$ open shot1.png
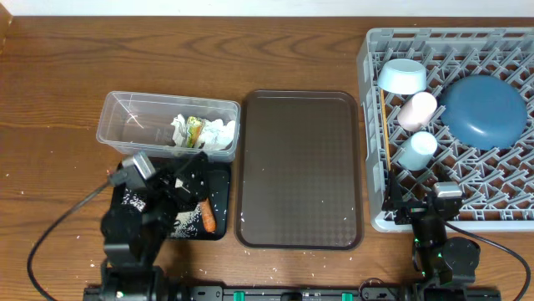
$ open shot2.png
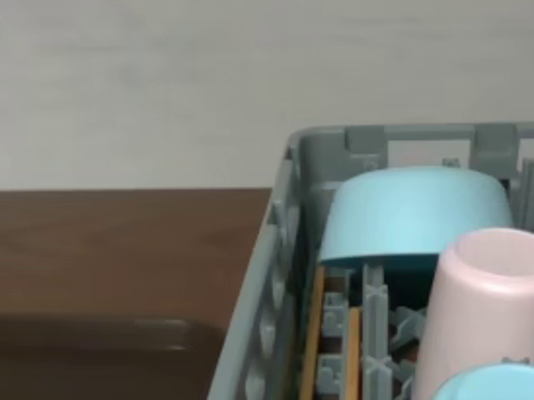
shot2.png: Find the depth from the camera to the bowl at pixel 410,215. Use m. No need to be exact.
0.33
